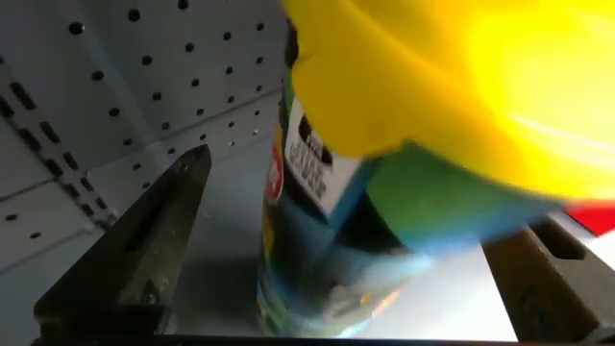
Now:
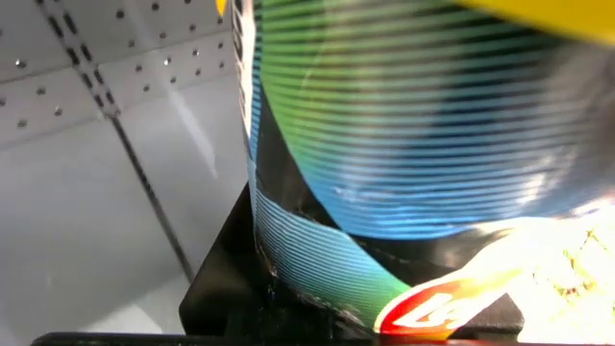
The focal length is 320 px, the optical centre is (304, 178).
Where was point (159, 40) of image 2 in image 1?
[162, 130]
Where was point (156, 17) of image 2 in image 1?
[157, 106]
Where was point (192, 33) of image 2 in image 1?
[201, 115]
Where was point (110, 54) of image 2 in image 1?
[102, 155]
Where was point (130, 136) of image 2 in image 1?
hidden
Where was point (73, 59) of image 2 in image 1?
[54, 171]
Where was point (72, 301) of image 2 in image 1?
out of view
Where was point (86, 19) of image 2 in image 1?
[71, 122]
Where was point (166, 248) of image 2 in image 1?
out of view
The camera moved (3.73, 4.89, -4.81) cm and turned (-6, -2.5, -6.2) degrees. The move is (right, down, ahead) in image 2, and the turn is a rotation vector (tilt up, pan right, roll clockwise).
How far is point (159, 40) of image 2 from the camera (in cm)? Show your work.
In image 1: (162, 130)
Lens distortion: small
Without the rotation = (162, 130) rotated by (6, 2.5, 6.2) degrees = (183, 82)
Disparity in y = 82 − 40 = 42 px
Pixels from centre = 82 − 178 = -96 px
Depth = (focal length × move down − pixels from centre × move ahead) ÷ disparity = (320 × 4.89 − (-96) × (-4.81)) ÷ 42 = (1564.8 − 461.76) ÷ 42 = 1103.04 ÷ 42 = 26.3 cm
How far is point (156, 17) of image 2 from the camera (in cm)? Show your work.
In image 1: (157, 106)
Lens distortion: small
Without the rotation = (157, 106) rotated by (6, 2.5, 6.2) degrees = (180, 56)
Disparity in y = 56 − 17 = 39 px
Pixels from centre = 56 − 178 = -122 px
Depth = (focal length × move down − pixels from centre × move ahead) ÷ disparity = (320 × 4.89 − (-122) × (-4.81)) ÷ 39 = (1564.8 − 586.82) ÷ 39 = 977.98 ÷ 39 = 25.1 cm
